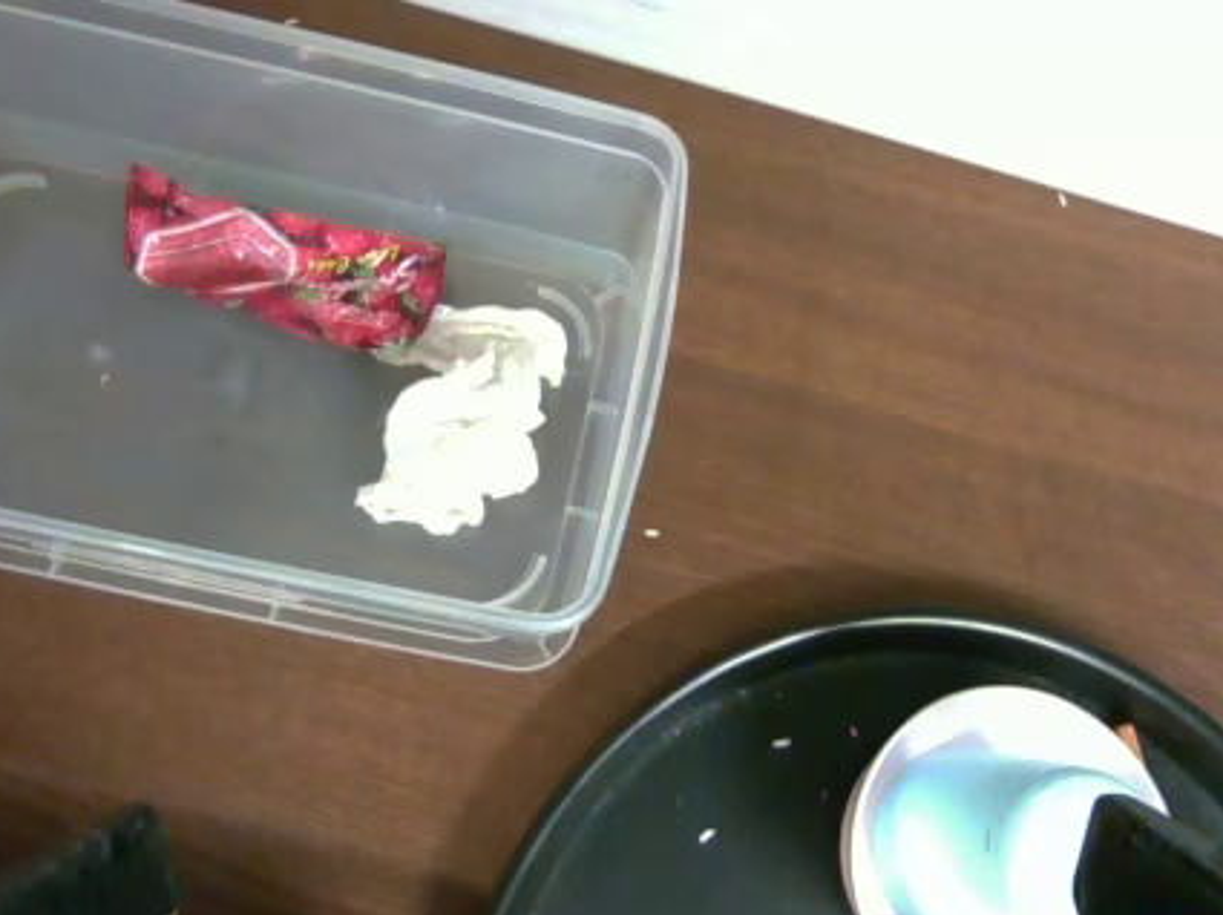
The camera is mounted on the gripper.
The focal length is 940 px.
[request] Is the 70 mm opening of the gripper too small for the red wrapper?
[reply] No.
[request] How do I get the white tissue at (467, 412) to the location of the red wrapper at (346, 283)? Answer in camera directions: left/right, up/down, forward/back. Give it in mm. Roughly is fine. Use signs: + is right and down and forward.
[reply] -53, -55, 18
